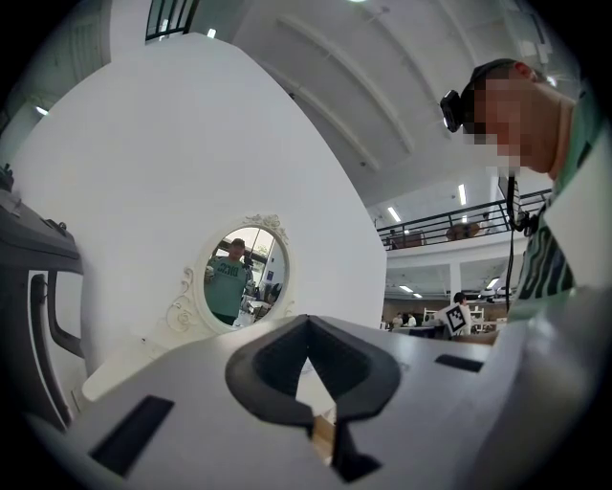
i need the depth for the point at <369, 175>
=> 5258 mm.
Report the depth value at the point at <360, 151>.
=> 4562 mm.
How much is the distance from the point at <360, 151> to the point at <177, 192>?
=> 5768 mm.
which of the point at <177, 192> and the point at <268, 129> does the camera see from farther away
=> The point at <268, 129>.
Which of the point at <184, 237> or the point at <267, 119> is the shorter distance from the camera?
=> The point at <184, 237>.
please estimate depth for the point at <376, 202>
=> 5468 mm.
